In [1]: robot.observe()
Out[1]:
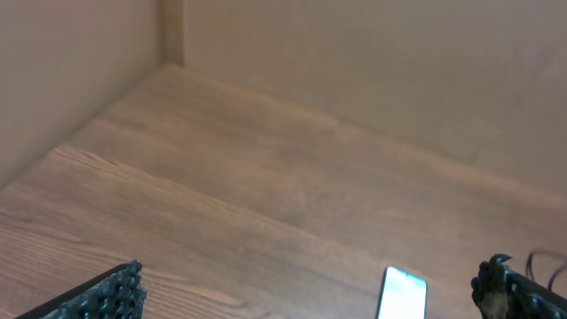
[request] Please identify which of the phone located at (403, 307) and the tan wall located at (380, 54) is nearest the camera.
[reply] the phone
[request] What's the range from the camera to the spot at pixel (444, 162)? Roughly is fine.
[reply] 81 centimeters
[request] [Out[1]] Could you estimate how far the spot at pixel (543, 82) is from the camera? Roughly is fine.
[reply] 66 centimeters
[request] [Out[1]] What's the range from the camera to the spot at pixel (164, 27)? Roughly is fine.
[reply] 87 centimeters
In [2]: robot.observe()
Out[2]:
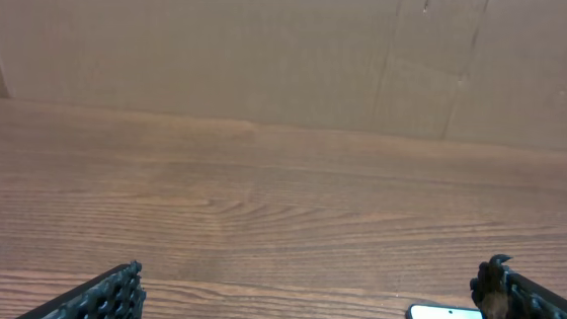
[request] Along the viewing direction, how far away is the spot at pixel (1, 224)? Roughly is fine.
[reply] 34 centimeters
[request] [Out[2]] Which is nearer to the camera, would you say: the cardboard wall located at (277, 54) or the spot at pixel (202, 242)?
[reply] the spot at pixel (202, 242)
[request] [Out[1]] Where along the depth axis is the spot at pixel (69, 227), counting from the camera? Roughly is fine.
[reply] 54 centimeters
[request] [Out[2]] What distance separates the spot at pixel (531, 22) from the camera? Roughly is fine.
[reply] 53 centimeters
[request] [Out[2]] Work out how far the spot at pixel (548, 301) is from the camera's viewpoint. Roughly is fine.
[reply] 7 centimeters
